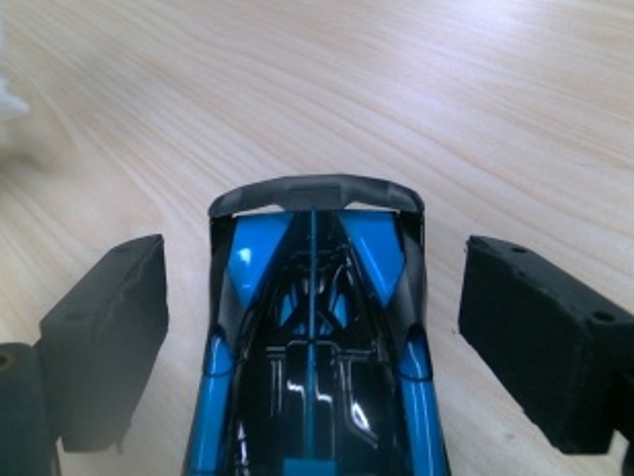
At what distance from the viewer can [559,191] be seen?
0.603ft

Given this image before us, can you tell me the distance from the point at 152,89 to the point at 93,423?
223 mm

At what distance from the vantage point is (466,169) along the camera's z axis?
19.4 cm

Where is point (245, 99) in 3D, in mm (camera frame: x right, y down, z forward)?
(-38, -73, 231)

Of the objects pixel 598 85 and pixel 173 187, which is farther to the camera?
pixel 598 85

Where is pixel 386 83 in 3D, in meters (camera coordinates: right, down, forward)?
(0.035, -0.080, 0.233)

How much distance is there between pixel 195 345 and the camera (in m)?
0.150

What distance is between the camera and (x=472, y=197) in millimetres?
184

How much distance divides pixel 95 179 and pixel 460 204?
0.534 feet

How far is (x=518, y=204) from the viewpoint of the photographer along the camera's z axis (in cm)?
18.1

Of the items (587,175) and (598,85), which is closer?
(587,175)

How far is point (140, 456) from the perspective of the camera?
129 mm

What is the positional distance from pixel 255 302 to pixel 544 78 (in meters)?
0.194

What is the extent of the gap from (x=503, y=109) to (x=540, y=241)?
7.6cm

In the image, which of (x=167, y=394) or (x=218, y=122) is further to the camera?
(x=218, y=122)

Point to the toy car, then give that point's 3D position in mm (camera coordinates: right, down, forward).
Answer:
[312,349], at (-1, 25, 100)

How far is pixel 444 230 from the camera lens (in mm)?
175

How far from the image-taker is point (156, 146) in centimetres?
21.3
